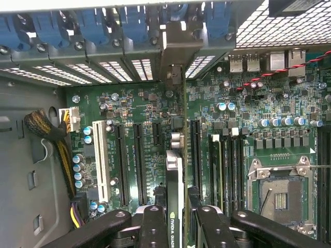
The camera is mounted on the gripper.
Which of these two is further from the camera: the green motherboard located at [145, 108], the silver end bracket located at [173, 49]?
the green motherboard
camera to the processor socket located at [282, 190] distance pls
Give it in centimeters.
23 centimeters
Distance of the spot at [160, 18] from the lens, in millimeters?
107 millimeters
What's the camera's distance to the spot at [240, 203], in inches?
9 inches
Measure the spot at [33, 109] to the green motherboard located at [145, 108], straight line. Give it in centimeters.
10 centimeters
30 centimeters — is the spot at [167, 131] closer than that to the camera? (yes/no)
yes
